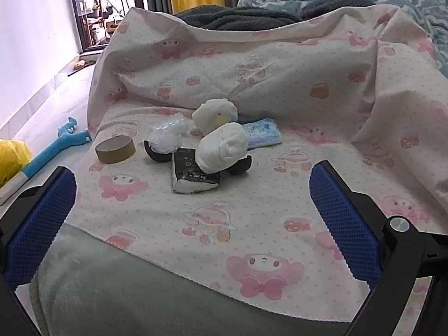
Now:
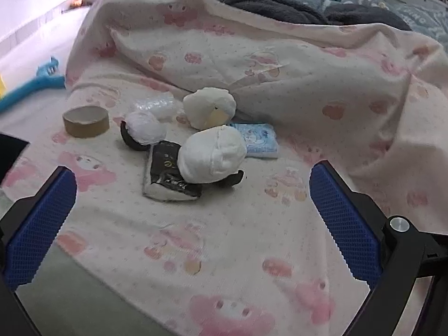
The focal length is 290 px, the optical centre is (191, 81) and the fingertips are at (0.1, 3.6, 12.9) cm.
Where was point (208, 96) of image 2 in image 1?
[211, 107]
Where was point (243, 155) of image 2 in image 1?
[246, 141]
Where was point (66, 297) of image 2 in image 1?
[123, 283]
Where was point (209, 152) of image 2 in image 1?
[217, 144]
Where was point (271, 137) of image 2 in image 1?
[273, 128]
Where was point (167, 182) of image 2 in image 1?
[190, 176]
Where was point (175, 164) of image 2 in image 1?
[194, 163]
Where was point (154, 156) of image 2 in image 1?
[176, 161]
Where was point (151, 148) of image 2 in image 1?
[172, 155]
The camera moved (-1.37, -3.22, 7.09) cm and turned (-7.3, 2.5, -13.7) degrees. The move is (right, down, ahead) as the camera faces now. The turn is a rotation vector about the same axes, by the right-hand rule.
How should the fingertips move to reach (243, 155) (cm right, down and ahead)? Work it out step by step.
Same point in image 1: (246, 141)
Lens distortion: small
Corrected for the turn = (246, 141) rotated by (7.3, -2.5, 13.7) degrees = (221, 113)
Parallax in y = 113 - 155 = -42 px
Pixels from centre = 113 - 81 = 32 px
Depth = (focal length * move down - pixels from centre * move ahead) / parallax = (290 * (-3.22) - 32 * 7.09) / (-42) = (-933.8 - 226.88) / (-42) = -1160.68 / (-42) = 27.6 cm
Right of the camera ≈ 5.1 cm
Down from the camera ≈ 7.3 cm
Offset = (right, down, depth) - fingertips = (5.1, 7.3, 27.6) - (0.1, 3.6, 12.9) = (5.0, 3.7, 14.7) cm
Between the fingers? no
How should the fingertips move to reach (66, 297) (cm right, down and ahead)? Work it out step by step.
Same point in image 1: (123, 283)
Lens distortion: too large to triangulate
Depth by eye ≈ 16.8 cm
Right of the camera ≈ -10.1 cm
Down from the camera ≈ 17.3 cm
Offset = (right, down, depth) - fingertips = (-10.1, 17.3, 16.8) - (0.1, 3.6, 12.9) = (-10.2, 13.7, 3.9) cm
Between the fingers? no
